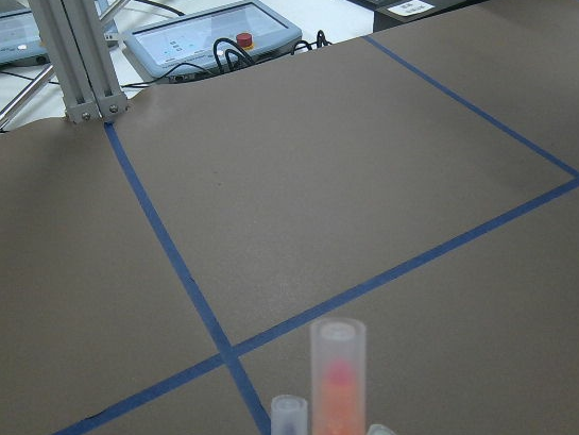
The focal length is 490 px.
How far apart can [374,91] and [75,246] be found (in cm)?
39.8

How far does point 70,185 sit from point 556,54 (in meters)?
0.66

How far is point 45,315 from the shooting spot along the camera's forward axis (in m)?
0.40

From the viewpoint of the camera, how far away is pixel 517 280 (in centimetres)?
40.6

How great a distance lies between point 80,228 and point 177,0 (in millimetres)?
838

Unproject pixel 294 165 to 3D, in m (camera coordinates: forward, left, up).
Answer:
(0.529, -0.006, 0.056)

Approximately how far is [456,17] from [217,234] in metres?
0.58

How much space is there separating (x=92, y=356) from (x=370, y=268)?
0.23 metres

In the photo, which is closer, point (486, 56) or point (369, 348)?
point (369, 348)

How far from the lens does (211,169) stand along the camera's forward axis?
0.53 metres

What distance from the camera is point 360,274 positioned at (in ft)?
1.37

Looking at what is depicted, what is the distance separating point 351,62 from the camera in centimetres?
69.0

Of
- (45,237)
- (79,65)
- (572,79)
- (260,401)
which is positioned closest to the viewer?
(260,401)

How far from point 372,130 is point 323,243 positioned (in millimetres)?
189

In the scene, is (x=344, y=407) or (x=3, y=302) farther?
(x=3, y=302)

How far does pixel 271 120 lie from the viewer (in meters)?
0.59

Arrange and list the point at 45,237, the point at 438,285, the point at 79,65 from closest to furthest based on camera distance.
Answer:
the point at 438,285
the point at 45,237
the point at 79,65

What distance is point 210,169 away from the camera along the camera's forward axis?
52.8cm

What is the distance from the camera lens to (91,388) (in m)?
0.35

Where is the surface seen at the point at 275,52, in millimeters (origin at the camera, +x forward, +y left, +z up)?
(919, 26, 306)

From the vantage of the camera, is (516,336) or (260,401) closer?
(260,401)

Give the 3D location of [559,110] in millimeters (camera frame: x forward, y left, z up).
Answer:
(589, -328, 131)

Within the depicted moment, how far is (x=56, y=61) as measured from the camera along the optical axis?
0.54 m
